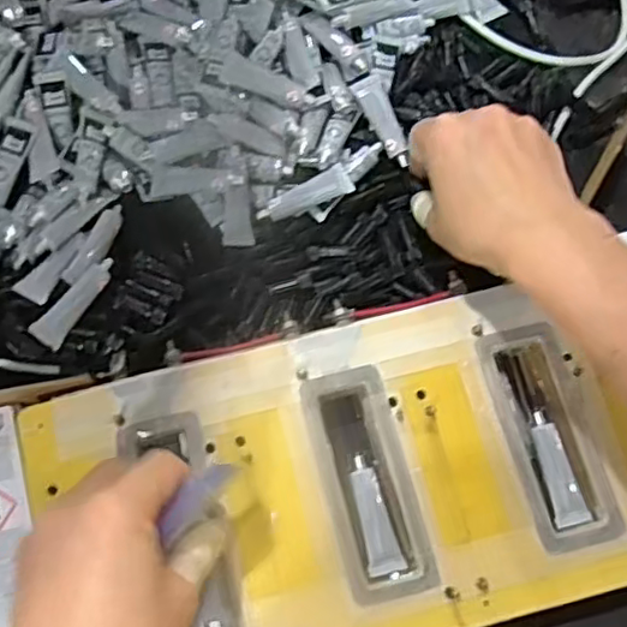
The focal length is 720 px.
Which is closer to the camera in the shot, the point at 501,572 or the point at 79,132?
the point at 501,572

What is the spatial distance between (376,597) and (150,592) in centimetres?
13.4

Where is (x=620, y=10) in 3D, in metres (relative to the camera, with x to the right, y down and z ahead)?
(0.203, -0.202, 0.502)

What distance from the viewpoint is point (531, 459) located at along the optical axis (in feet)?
1.260

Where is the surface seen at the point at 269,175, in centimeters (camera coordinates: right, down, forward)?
(-2.7, -8.3, 43.6)

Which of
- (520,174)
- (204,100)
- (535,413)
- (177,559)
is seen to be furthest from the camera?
(204,100)

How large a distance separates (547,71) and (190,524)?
0.363 metres

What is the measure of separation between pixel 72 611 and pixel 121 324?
18.4 cm

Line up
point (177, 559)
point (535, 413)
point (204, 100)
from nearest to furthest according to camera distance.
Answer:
point (177, 559)
point (535, 413)
point (204, 100)

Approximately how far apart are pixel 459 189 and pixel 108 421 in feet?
0.692

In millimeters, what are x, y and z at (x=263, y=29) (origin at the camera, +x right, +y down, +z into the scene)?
(-32, -178, 455)

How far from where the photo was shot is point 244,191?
0.429m

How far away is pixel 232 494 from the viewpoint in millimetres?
363

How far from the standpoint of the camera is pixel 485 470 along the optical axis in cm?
37.8

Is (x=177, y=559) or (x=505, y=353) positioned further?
(x=505, y=353)

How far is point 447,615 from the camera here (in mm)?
356

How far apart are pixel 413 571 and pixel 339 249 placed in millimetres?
184

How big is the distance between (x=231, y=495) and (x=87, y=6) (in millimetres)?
321

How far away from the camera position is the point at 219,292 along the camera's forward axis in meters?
0.417

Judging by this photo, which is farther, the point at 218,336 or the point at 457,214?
the point at 218,336

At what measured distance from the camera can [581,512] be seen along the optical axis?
379 millimetres

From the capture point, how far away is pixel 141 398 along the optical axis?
14.63 inches

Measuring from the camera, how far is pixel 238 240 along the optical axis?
0.429 m
